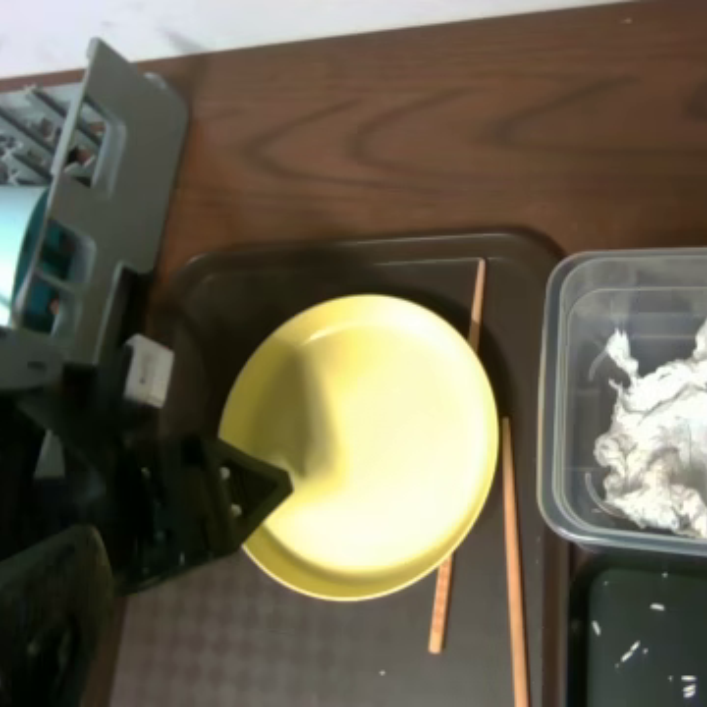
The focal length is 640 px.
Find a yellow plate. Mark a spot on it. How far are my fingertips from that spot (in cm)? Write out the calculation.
Where the fingertips would meet: at (413, 584), depth ≈ 9.5 cm
Yellow plate: at (362, 401), depth ≈ 41.4 cm
Forward = object depth − fingertip depth = 41.4 − 9.5 = 31.9 cm
Right of the fingertips ≈ -3.4 cm
Down from the fingertips ≈ -0.2 cm
Straight-line distance = √(forward² + right² + down²) = √(31.9² + (-3.4)² + (-0.2)²) = 32.1 cm
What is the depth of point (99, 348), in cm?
44.8
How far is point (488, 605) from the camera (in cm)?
35.7
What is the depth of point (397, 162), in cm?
46.6
